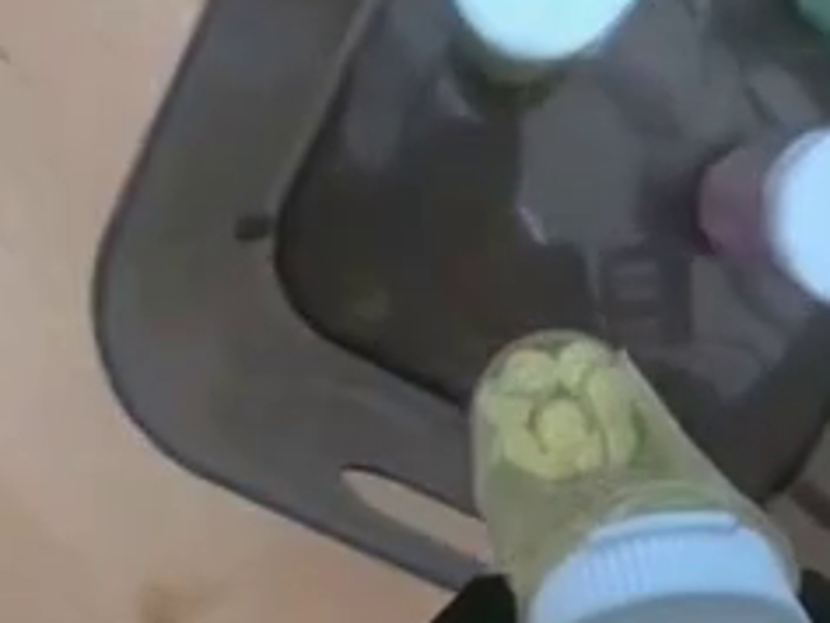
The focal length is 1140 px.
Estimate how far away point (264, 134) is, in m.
0.222
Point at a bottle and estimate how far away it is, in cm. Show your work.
Location: (649, 565)
Edges: (516, 594), (785, 543)
Size in the image = √((785 − 516)² + (594 − 543)²) = 274 px
Real size ≈ 2.3 cm
Depth = focal length × real size ÷ size in the image = 1140 × 2.3 ÷ 274 = 9.6 cm
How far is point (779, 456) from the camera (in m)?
0.246
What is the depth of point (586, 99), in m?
0.226
